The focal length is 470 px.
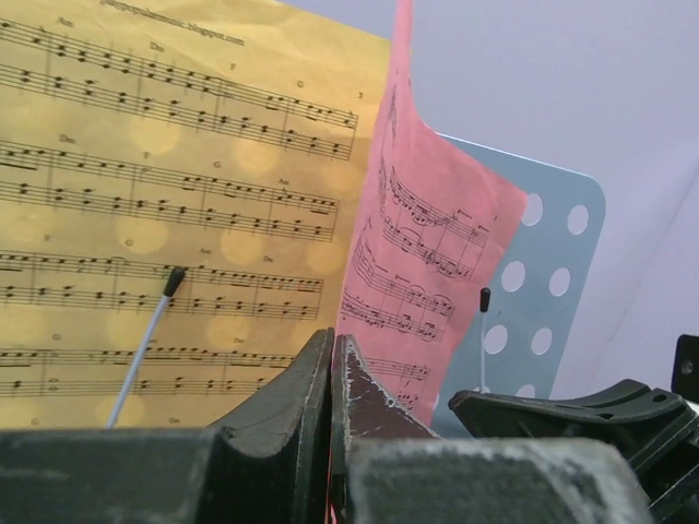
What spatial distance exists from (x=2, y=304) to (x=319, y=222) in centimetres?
13.8

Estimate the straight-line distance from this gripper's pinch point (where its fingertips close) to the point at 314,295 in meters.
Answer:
0.100

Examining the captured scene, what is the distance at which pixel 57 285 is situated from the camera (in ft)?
0.646

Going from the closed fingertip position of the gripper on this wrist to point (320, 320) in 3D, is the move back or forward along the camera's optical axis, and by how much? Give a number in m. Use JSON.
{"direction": "forward", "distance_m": 0.105}

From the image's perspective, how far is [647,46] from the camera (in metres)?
0.624

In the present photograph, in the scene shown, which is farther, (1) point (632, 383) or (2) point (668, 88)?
(2) point (668, 88)

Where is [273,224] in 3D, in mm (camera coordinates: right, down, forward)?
(-37, -18, 229)

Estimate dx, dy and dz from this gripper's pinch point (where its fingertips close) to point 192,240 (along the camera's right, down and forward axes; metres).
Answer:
(-0.067, -0.035, 0.067)

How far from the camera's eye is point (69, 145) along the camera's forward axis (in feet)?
0.612

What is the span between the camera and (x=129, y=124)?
7.60 inches

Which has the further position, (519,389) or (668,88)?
(668,88)

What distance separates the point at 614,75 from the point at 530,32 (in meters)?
0.159

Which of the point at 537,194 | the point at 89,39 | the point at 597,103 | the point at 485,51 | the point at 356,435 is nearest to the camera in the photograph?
the point at 356,435

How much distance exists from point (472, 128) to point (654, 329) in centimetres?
50.1

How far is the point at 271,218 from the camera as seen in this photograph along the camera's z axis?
228 mm

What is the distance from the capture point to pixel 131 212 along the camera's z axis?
0.662 feet

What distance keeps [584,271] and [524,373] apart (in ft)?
0.273

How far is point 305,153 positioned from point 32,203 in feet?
0.377

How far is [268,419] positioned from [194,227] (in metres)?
0.151

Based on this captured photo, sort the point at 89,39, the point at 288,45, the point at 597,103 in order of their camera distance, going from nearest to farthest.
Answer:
1. the point at 89,39
2. the point at 288,45
3. the point at 597,103

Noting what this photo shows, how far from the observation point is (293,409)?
8.5 cm

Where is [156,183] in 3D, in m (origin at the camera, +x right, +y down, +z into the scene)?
(-0.083, -0.033, 0.203)

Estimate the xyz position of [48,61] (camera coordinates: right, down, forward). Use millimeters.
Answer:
(-112, -75, 176)

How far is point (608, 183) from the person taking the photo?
683 mm

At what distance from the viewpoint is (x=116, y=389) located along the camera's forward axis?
217mm

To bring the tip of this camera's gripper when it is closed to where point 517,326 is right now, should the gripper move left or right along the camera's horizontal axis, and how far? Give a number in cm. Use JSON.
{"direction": "right", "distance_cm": 11.8}

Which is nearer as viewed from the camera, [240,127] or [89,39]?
[89,39]
